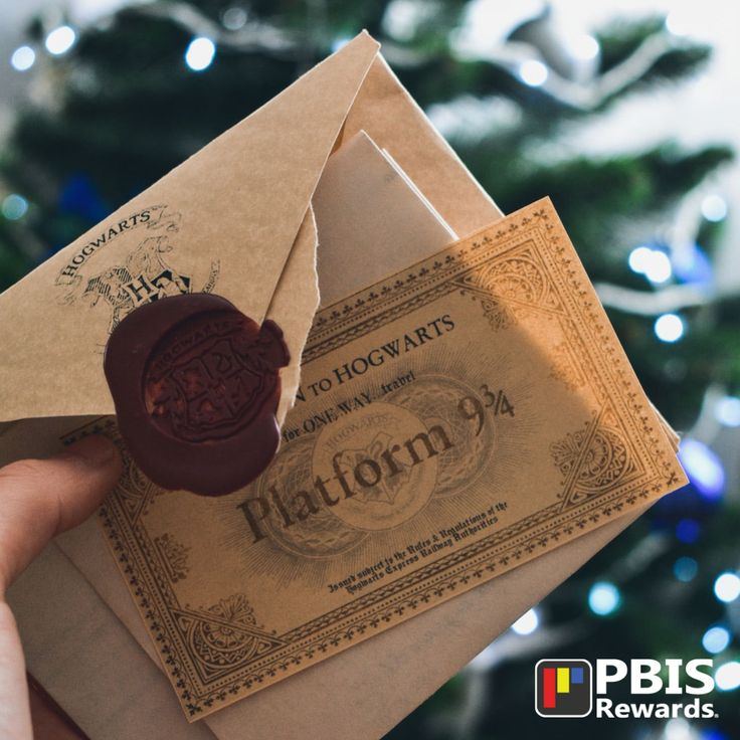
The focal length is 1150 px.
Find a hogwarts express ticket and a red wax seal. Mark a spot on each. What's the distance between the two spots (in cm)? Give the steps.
Hogwarts express ticket: at (397, 467), depth ≈ 28.7 cm
Red wax seal: at (196, 392), depth ≈ 26.5 cm
Difference in the image plane ≈ 5.0 cm
Depth difference = 28.7 - 26.5 = 2.2 cm
Distance = sqrt(difference in the image plane^2 + depth difference^2) = sqrt(5.0^2 + 2.2^2) = 5.5 cm
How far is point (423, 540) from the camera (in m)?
0.29
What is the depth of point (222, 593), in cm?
28.8
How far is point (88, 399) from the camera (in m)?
0.27
